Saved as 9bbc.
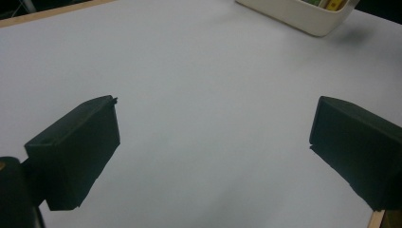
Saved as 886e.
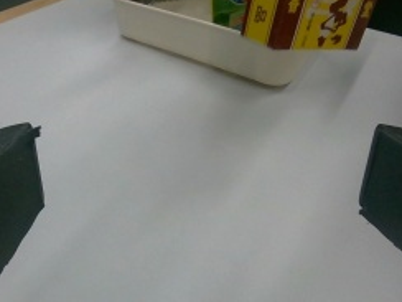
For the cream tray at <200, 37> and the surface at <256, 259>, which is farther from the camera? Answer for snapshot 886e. the cream tray at <200, 37>
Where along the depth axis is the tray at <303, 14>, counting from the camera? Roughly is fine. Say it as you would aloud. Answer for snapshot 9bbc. three hundred sixty-eight millimetres
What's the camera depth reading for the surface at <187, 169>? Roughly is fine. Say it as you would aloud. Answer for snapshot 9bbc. one hundred eighty-eight millimetres
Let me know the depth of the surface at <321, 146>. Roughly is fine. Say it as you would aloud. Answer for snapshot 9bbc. eighty-one millimetres
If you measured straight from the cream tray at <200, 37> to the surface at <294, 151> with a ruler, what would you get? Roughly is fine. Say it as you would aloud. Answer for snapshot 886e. one hundred fifty millimetres
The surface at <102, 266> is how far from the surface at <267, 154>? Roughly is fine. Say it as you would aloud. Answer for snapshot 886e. one hundred fifty-six millimetres
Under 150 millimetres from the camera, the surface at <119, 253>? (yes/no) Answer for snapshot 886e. no
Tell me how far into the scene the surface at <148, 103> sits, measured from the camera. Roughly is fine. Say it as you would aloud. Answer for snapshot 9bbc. two hundred thirty-seven millimetres
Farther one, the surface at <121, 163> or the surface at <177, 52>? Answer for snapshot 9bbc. the surface at <177, 52>
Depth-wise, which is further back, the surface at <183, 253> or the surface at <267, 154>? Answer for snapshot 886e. the surface at <267, 154>
